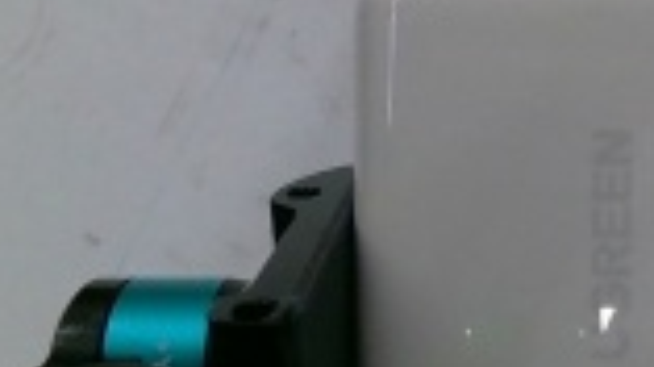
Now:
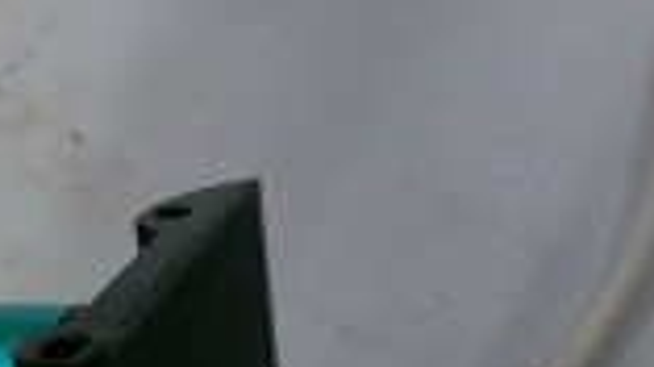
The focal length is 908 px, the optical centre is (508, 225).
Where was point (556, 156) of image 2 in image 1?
out of view
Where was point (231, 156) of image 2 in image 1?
out of view
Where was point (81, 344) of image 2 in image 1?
on the gripper
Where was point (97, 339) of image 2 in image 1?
on the gripper
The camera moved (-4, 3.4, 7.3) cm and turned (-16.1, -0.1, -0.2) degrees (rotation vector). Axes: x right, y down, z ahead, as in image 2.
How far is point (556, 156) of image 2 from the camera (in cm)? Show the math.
Same point in image 1: out of view, so can't triangulate
Estimated depth ≈ 18.7 cm
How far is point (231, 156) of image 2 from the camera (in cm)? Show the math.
Same point in image 1: out of view, so can't triangulate
Estimated depth ≈ 19.2 cm
